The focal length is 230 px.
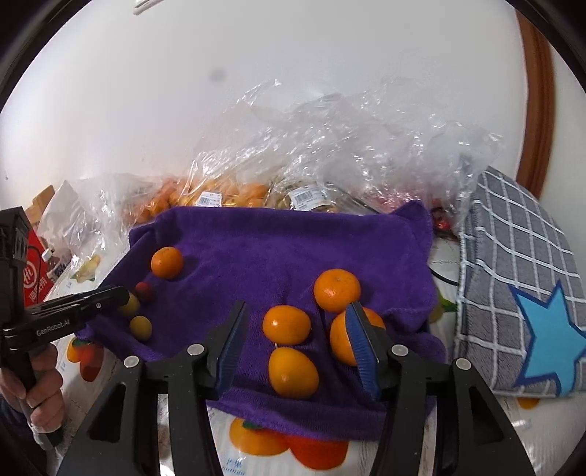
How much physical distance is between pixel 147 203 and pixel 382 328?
412 millimetres

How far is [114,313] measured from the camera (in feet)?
0.52

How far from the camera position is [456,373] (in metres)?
0.06

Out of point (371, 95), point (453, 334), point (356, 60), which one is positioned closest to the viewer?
point (453, 334)

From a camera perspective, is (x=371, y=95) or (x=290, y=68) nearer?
(x=371, y=95)

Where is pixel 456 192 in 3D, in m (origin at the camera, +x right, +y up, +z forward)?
(0.181, 0.065, 0.204)

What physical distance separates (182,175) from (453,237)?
500mm

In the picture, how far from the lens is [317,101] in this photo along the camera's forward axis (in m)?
0.31

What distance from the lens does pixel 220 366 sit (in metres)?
0.07

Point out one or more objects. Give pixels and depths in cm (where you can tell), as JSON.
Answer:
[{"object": "red carton", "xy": [35, 282]}, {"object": "blue star", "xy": [520, 300]}, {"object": "purple towel", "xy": [293, 241], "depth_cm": 27.0}]

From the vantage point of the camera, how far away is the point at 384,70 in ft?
0.88

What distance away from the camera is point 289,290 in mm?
213

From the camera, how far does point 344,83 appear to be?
29.5 cm

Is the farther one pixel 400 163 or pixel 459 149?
pixel 400 163

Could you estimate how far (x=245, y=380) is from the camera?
0.15m

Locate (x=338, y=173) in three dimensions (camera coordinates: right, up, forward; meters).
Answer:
(0.055, 0.101, 0.290)

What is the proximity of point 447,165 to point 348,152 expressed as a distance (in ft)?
0.46

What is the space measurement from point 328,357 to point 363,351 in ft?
0.28
